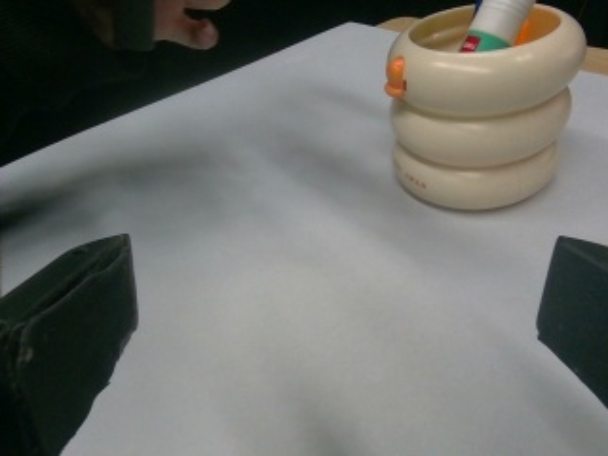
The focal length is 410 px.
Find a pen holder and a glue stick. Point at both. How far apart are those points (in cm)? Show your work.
Pen holder: pixel (479, 109), depth: about 21.1 cm
Glue stick: pixel (494, 38), depth: about 22.3 cm
Offset across the image: about 4.4 cm
Depth offset = 22.3 - 21.1 = 1.2 cm
Distance = sqrt(offset across the image^2 + depth offset^2) = sqrt(4.4^2 + 1.2^2) = 4.6 cm
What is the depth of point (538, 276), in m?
0.215
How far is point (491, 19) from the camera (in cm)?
22.4
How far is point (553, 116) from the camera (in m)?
0.221
